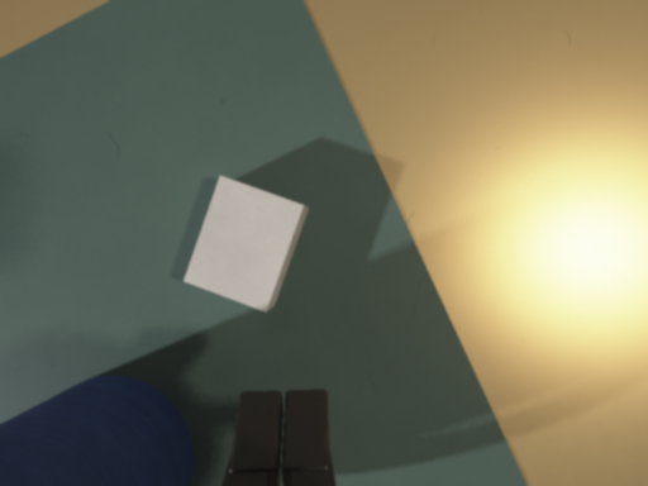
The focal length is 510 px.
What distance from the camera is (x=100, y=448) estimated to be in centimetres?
18.0

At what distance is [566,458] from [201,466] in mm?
163

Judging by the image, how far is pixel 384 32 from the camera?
0.227 metres

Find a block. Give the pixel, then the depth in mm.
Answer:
[246,244], 213 mm

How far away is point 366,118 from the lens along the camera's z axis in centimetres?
22.8

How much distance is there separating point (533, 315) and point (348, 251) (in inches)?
3.36

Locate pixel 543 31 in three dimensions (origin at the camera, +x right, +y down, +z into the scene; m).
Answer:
(0.095, -0.092, 0.221)

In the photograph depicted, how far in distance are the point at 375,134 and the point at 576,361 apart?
13.2 cm

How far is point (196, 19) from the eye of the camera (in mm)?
233

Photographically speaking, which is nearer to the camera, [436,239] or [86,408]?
[86,408]

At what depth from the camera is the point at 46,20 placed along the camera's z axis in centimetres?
24.0

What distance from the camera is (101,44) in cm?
23.7

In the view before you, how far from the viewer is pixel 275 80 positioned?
23.1 centimetres

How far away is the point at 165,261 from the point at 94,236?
0.036 meters

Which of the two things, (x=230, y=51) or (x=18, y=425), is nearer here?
(x=18, y=425)

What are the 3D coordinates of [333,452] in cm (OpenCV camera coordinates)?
(0.4, 9.5, 23.2)

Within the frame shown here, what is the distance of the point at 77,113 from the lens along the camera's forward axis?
0.239 meters

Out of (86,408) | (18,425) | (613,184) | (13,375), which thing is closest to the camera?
(18,425)
